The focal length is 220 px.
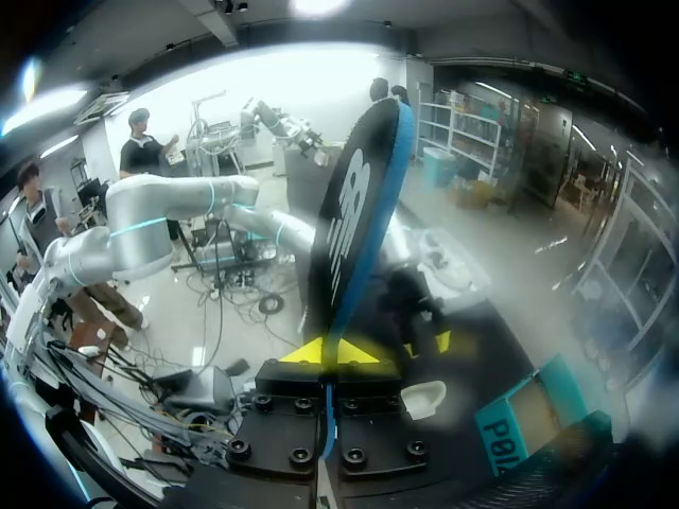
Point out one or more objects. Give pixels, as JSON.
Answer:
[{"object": "insole", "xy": [354, 211]}, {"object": "shoebox", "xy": [520, 419]}]

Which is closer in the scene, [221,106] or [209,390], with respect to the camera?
[209,390]

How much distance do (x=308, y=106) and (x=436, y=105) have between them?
8.398ft

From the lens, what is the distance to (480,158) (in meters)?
2.771

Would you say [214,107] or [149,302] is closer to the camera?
[149,302]

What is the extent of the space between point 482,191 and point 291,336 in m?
3.170

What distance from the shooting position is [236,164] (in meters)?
3.853

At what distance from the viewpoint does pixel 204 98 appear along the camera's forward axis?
4.341ft

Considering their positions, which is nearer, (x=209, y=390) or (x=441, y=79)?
(x=209, y=390)

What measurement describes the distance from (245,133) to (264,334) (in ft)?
4.834

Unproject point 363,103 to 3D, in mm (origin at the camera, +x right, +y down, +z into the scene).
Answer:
(625, -3117, 3739)

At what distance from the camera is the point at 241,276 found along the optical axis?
190.2cm

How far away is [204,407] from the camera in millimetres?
816

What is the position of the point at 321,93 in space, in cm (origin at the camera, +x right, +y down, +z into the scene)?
(-19.9, -307.4, 340.2)

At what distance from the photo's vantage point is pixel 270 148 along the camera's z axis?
4.447 m

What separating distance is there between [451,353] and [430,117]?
5.293 m

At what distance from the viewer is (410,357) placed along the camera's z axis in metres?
0.578

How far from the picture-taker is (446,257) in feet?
2.597
